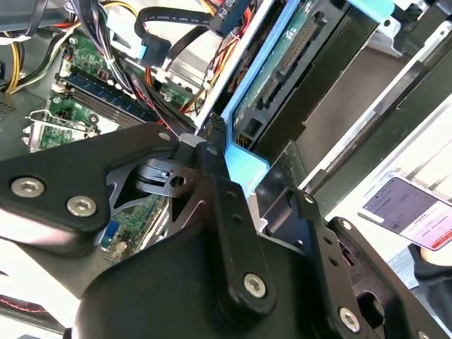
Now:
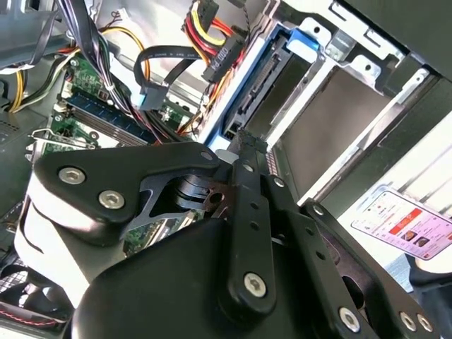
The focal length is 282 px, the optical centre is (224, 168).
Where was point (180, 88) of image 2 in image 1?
[183, 69]
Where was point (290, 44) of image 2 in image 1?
out of view
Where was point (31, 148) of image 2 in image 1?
[28, 131]
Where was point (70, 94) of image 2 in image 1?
[69, 73]
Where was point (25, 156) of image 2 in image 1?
[22, 139]
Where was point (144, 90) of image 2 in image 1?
[145, 41]
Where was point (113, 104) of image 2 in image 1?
[113, 85]
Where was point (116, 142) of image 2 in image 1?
[116, 125]
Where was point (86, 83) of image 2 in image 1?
[85, 63]
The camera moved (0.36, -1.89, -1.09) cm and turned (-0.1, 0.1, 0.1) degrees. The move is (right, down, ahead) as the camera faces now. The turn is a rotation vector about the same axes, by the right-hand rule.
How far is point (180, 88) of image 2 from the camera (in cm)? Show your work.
In image 1: (183, 69)
Lens distortion: small
With the camera's turn undone = (183, 69) rotated by (0.1, -0.1, -0.1) degrees = (182, 68)
Disparity in y = 68 − 88 = -20 px
Pixels from centre = 68 − 168 = -100 px
Depth = (focal length × move down − pixels from centre × move ahead) ÷ disparity = (282 × (-1.89) − (-100) × (-1.09)) ÷ (-20) = (-532.98 − 109) ÷ (-20) = -641.98 ÷ (-20) = 32.1 cm
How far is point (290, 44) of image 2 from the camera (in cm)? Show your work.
In image 1: out of view, so can't triangulate
Depth ≈ 14.5 cm
